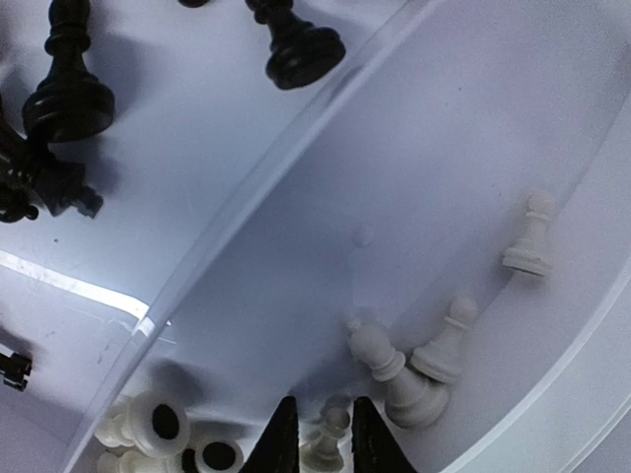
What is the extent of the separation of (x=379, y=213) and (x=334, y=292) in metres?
0.022

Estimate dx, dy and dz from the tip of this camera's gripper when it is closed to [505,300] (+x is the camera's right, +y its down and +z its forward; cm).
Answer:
(5.6, -3.4, 0.0)

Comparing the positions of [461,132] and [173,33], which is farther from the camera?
[461,132]

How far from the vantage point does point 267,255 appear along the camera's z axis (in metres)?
0.076

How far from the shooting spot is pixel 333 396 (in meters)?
0.095

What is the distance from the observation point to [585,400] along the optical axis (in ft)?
0.347

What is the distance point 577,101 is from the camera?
0.081 meters

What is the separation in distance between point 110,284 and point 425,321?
8.6 cm

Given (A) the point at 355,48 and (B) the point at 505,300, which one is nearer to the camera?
(A) the point at 355,48

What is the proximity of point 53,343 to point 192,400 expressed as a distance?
45mm

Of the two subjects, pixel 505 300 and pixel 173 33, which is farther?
pixel 505 300

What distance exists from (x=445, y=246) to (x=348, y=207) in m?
0.030

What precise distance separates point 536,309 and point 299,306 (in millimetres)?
68

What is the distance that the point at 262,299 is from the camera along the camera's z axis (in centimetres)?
8.0

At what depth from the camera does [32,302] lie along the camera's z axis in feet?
0.218

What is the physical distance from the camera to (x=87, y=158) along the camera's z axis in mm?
60

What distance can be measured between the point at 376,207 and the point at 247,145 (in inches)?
1.29

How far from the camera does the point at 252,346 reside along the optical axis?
0.273 ft

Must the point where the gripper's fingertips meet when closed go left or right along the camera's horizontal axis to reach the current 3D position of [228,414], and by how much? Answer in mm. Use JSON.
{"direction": "left", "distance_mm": 30}

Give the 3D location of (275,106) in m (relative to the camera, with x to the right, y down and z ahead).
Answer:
(-0.009, -0.026, 0.066)

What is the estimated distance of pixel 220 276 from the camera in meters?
0.075

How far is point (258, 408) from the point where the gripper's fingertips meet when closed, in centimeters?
2.0

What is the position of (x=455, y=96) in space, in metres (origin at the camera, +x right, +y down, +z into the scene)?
(0.033, -0.034, 0.073)

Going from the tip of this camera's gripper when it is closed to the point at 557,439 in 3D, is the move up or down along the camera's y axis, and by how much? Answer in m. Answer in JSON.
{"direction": "down", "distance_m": 0.038}

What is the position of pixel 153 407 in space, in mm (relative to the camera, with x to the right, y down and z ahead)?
(-45, 47, 75)
